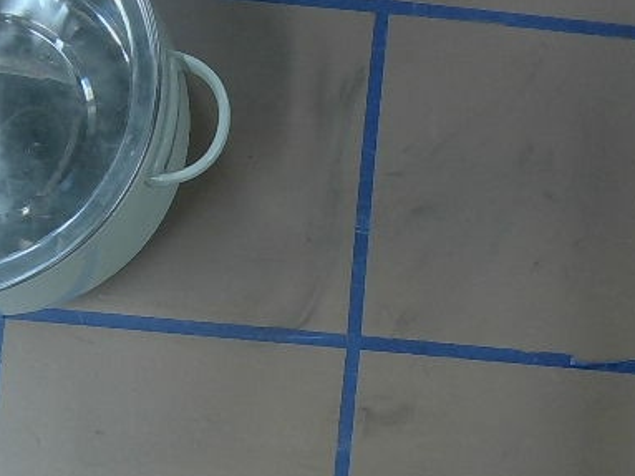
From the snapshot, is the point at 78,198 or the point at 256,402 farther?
the point at 256,402

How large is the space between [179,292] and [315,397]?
11.7 cm

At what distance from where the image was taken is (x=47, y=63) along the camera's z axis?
475mm

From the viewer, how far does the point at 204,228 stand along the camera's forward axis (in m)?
0.53

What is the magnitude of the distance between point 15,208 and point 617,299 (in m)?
0.41

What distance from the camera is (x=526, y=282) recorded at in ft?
1.75

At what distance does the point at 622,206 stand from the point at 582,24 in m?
0.13

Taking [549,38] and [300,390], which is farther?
[549,38]

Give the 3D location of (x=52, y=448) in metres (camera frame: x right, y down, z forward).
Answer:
(-0.179, 0.142, 0.505)

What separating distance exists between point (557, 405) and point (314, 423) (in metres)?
0.17

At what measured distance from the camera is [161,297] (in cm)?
51.9

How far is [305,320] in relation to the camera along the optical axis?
0.52 metres

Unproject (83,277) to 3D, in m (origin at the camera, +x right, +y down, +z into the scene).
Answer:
(-0.140, 0.024, 0.454)

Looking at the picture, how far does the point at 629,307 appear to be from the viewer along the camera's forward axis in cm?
53.8

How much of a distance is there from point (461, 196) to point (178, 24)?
0.23 meters

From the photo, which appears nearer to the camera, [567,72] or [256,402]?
[256,402]

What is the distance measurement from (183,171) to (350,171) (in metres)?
0.16

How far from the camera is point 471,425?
523 millimetres

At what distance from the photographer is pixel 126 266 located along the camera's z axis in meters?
0.52

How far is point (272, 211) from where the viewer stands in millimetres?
529

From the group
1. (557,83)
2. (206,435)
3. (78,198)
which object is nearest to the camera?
(78,198)

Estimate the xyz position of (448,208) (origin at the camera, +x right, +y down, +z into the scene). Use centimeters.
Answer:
(9.1, -2.0, 53.7)

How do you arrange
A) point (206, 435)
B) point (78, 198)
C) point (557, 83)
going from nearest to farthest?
point (78, 198) < point (206, 435) < point (557, 83)
